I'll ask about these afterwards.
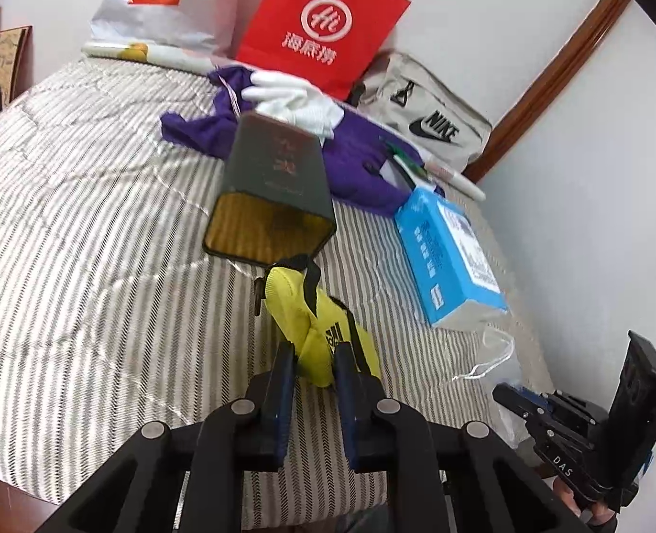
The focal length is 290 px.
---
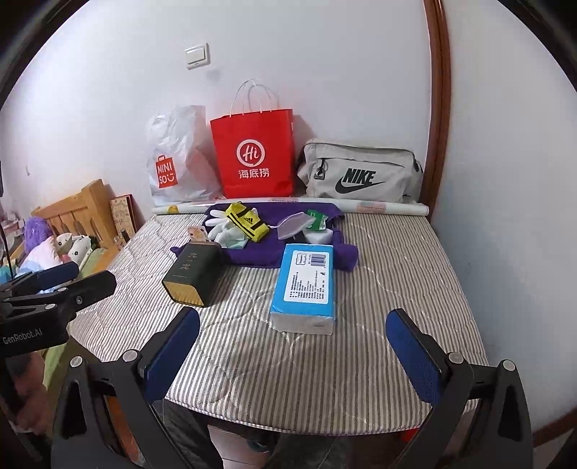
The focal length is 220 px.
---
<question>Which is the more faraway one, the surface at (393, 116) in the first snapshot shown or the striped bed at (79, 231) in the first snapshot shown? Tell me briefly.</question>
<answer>The more distant is the surface at (393, 116) in the first snapshot shown.</answer>
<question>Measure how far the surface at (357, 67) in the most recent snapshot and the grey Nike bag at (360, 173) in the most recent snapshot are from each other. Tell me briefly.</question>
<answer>My estimate is 36.3 centimeters.</answer>
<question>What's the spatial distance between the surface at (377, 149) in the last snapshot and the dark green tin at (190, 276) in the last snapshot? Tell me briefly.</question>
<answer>Roughly 57.7 centimeters.</answer>
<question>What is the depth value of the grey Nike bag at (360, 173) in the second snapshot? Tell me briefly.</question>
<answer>58.0 centimeters from the camera.</answer>
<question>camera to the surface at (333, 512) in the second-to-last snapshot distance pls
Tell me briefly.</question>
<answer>Somewhere near 13.6 centimeters.</answer>
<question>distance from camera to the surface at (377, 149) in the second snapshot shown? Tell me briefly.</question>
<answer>I'd estimate 57.0 centimeters.</answer>
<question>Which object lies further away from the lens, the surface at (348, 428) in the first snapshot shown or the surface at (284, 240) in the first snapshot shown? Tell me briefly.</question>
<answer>The farther one is the surface at (284, 240) in the first snapshot shown.</answer>
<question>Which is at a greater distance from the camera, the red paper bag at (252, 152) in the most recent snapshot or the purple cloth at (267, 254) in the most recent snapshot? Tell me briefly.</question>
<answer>That would be the red paper bag.</answer>
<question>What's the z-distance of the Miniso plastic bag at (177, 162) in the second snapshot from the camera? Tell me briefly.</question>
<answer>Close to 57.0 centimeters.</answer>
